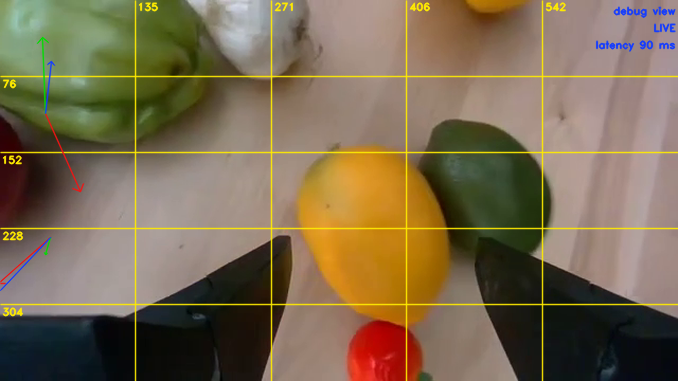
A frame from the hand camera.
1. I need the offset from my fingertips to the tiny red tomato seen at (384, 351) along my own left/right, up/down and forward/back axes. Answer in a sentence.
Measured from the fingertips in the gripper frame, the tiny red tomato seen at (384, 351) lies 0.3 inches to the right, 2.1 inches down and 0.5 inches forward.
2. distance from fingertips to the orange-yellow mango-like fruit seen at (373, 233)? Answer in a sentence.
The separation between the fingertips and the orange-yellow mango-like fruit seen at (373, 233) measures 0.4 inches.
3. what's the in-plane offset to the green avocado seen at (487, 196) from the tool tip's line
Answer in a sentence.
Aligning the claw with the green avocado seen at (487, 196) in the gripper's frame takes 1.9 inches to the right and 0.3 inches up.
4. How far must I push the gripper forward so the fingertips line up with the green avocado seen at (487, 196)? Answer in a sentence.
Moving straight along its axis, the tool tip reaches the level of the green avocado seen at (487, 196) after 1.3 inches.
